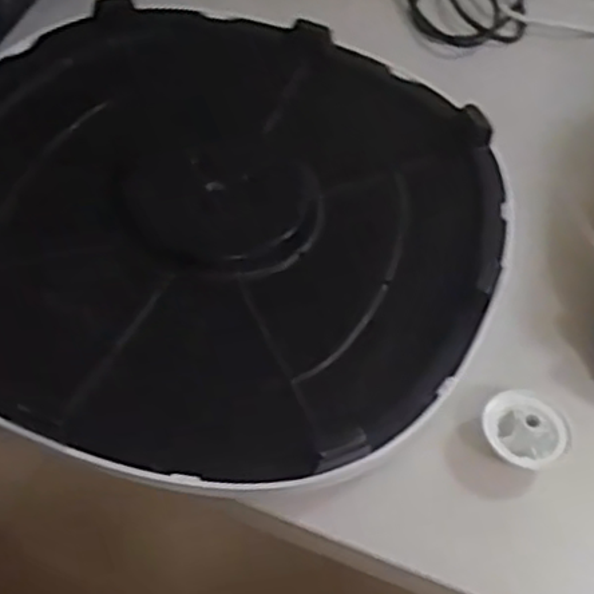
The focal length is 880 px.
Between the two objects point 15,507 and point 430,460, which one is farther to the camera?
point 15,507

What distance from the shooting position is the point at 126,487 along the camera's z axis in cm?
121.7

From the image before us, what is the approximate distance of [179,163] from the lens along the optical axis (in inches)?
24.19

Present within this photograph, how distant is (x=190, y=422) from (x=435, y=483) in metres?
0.141

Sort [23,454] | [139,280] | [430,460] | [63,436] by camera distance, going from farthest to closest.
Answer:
1. [23,454]
2. [139,280]
3. [430,460]
4. [63,436]

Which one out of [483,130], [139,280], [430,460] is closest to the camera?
[430,460]

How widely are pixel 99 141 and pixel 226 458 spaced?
0.288 metres

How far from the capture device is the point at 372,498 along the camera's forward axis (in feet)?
1.546

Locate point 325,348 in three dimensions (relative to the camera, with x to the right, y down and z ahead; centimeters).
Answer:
(1.7, 3.1, 53.0)

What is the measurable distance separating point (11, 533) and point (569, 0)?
994mm

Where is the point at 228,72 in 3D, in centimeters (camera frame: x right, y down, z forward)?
(-5.4, -17.4, 68.2)

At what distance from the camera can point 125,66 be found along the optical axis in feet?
2.213

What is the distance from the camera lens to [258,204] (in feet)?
1.995

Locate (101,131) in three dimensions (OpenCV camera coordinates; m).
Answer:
(-0.143, -0.120, 0.639)

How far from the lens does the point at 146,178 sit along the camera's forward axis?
609 mm

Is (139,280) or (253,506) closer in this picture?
(253,506)

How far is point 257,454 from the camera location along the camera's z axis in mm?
450

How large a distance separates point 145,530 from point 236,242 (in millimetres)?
758

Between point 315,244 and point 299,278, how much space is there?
3.4cm

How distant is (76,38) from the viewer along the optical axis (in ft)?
2.216

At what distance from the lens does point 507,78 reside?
0.748 m

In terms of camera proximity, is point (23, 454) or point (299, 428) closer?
point (299, 428)

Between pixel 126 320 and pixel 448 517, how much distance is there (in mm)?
222
